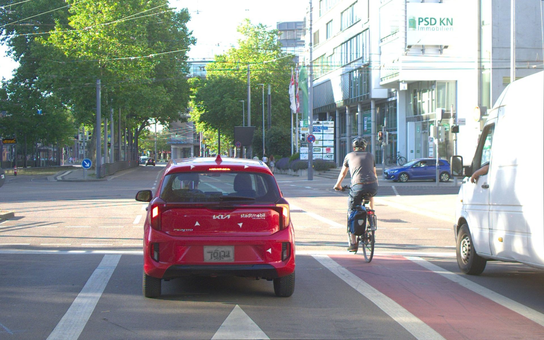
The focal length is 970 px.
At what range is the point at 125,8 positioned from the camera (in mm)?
68345

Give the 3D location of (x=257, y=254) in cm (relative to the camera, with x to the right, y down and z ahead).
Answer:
(-13, 89, 997)

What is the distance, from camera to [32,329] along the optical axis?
839 cm

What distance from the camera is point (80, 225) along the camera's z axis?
2001 cm

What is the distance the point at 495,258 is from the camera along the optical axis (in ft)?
39.4

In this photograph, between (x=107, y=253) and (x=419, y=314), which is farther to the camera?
(x=107, y=253)

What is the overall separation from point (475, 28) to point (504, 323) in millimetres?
65353

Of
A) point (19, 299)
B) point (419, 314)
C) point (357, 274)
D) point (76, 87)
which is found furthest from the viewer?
point (76, 87)

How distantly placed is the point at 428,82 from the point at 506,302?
6774 centimetres

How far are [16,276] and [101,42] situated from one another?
185ft

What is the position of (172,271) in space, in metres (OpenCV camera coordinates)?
(-0.98, 1.06, 9.83)

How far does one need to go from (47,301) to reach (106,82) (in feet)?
189

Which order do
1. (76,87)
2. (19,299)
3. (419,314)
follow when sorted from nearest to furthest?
(419,314) → (19,299) → (76,87)

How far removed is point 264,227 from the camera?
9.97 m

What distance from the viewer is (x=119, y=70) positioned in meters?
71.5

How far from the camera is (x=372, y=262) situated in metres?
14.1

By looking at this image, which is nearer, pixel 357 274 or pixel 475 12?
pixel 357 274

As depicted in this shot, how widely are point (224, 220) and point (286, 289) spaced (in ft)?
3.30

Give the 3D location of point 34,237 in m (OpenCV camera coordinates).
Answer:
(-4.22, 1.25, 17.37)

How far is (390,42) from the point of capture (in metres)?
79.6

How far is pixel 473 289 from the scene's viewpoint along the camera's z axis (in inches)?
448

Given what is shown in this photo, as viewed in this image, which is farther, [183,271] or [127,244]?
[127,244]

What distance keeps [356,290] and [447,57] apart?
6267cm
